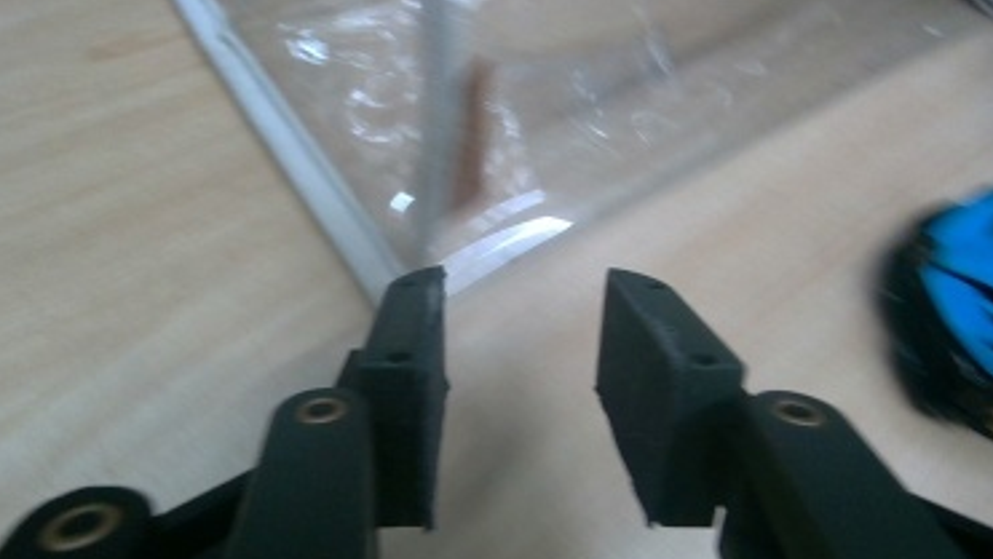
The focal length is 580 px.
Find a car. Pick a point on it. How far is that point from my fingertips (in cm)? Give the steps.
Where the fingertips would meet: at (523, 333), depth ~ 11.2 cm
Car: at (983, 306), depth ~ 13.1 cm
Forward = object depth - fingertip depth = 13.1 - 11.2 = 1.9 cm
Right of the fingertips ~ 10.6 cm
Down from the fingertips ~ -0.5 cm
Straight-line distance = sqrt(forward**2 + right**2 + down**2) = sqrt(1.9**2 + 10.6**2 + (-0.5)**2) = 10.8 cm
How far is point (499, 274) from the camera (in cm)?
14.5
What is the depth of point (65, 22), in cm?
17.7
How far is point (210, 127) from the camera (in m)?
0.16
